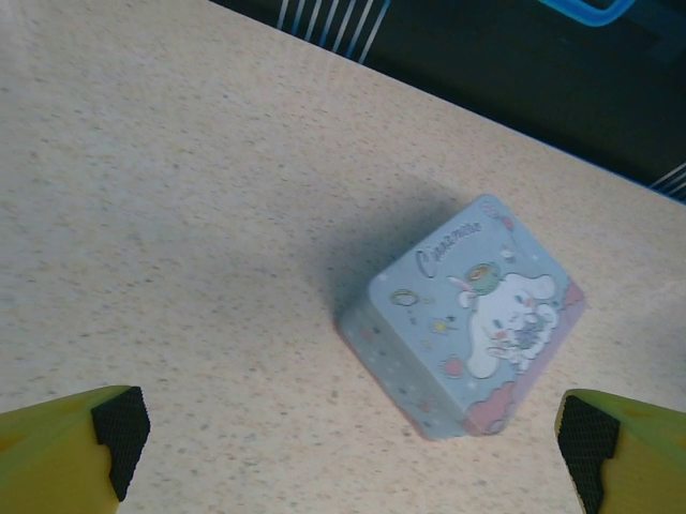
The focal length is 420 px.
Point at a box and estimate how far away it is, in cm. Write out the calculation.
Location: (466, 315)
Opposite edges: (406, 252), (527, 392)
Size in the image = √((527 − 406)² + (392 − 252)²) = 185 px
Real size ≈ 12.8 cm
Depth = focal length × real size ÷ size in the image = 420 × 12.8 ÷ 185 = 29.1 cm
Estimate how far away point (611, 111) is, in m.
0.56
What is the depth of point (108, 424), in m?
0.08
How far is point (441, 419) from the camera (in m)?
0.29
